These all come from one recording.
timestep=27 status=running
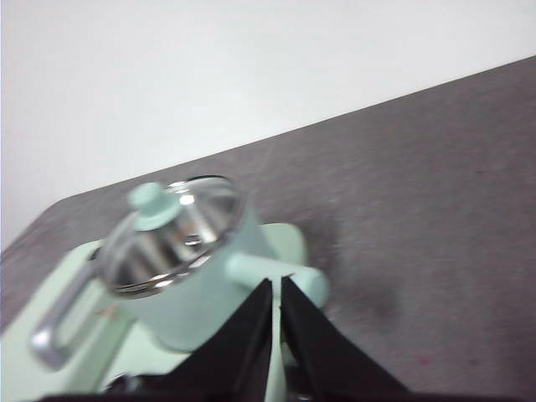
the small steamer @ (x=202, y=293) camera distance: 31.1 centimetres
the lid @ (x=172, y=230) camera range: 35.4 centimetres
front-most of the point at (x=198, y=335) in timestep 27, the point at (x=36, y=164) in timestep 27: The point at (x=198, y=335) in timestep 27
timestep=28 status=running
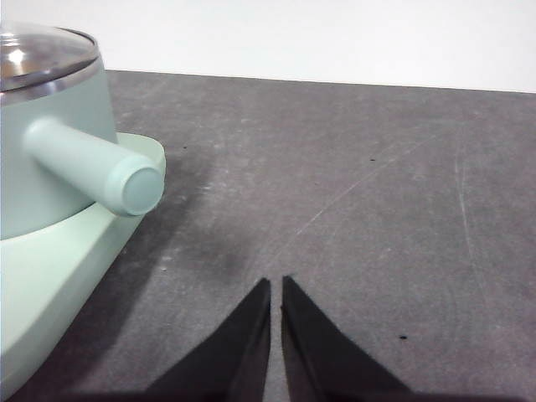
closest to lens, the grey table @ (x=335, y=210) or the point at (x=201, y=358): The point at (x=201, y=358)
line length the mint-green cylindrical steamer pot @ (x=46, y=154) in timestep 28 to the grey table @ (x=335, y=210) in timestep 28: 23.6 centimetres
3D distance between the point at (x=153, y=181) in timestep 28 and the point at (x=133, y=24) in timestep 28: 59.2 centimetres
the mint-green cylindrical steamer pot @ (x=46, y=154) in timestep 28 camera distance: 20.9 centimetres
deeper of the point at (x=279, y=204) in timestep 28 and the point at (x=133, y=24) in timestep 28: The point at (x=133, y=24) in timestep 28
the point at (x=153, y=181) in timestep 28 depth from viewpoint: 18.4 centimetres
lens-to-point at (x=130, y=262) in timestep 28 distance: 29.3 centimetres
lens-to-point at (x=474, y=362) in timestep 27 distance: 29.5 centimetres
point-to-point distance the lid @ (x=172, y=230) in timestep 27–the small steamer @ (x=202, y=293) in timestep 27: 7.4 centimetres
